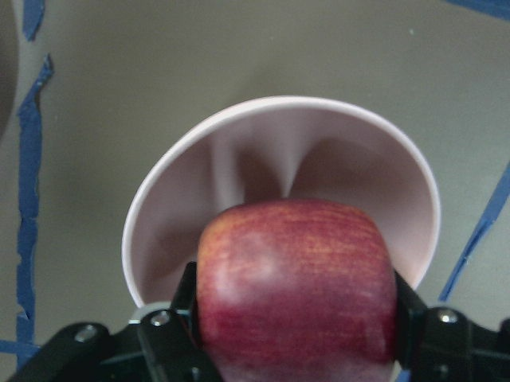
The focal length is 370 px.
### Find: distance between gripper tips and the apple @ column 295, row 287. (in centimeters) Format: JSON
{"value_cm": 4.3}

